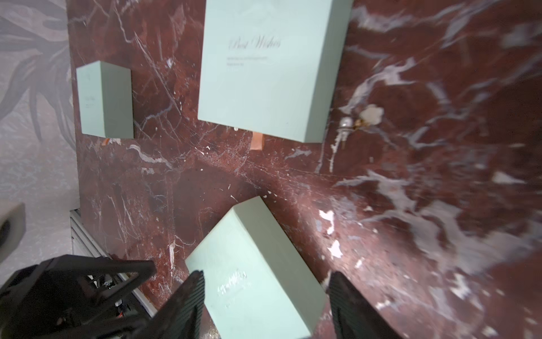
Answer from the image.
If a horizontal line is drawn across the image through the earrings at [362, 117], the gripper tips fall below it.
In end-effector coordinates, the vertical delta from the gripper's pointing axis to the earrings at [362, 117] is 6 cm up.
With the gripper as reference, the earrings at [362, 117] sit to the right.
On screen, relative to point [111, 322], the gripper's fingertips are higher.
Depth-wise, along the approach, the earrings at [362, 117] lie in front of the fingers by 6 cm.
